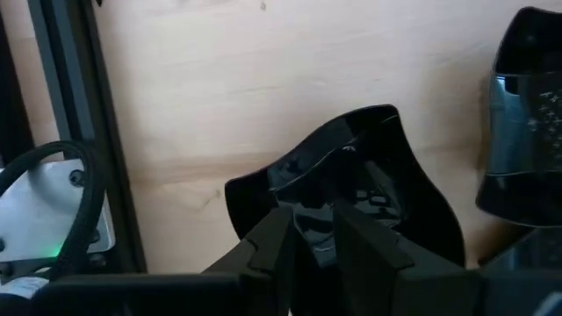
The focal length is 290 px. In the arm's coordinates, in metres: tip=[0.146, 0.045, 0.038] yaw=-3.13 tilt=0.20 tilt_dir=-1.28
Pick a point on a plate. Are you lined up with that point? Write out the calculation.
Plate: at (317, 219)
Going straight down, the gripper lands at: (308, 194)
Gap right in the image: about 0.004 m
Gap up in the image: about -0.011 m
Image right, in the arm's axes = (cos(yaw), sin(yaw)) = (cos(-3.13), sin(-3.13)) = (-1.000, -0.012)
Image up, in the arm's axes = (-sin(yaw), cos(yaw)) = (0.012, -1.000)
Move = gap right * image right + gap up * image up = 0.004 * (-1.000, -0.012) + (-0.011) * (0.012, -1.000) = (-0.004, 0.011) m
Goal = tip + move = (0.146, 0.045) + (-0.004, 0.011) = (0.142, 0.056) m
Distance to move = sqrt((-0.004)^2 + 0.011^2) = 0.012 m
Lined up (within 0.02 m)? 0.012 < 0.02, so yes
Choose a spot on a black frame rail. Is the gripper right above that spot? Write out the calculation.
Black frame rail: at (79, 132)
Going straight down, the gripper lands at: (308, 194)
Gap right in the image: about -0.119 m
Gap up in the image: about 0.027 m
Image right, in the arm's axes = (cos(yaw), sin(yaw)) = (cos(-3.13), sin(-3.13)) = (-1.000, -0.012)
Image up, in the arm's axes = (-sin(yaw), cos(yaw)) = (0.012, -1.000)
Move = gap right * image right + gap up * image up = -0.119 * (-1.000, -0.012) + 0.027 * (0.012, -1.000) = (0.119, -0.026) m
Goal = tip + move = (0.146, 0.045) + (0.119, -0.026) = (0.265, 0.019) m
Distance to move = sqrt(0.119^2 + (-0.026)^2) = 0.122 m
Lined up (within 0.02 m)? 0.122 >= 0.02, so no
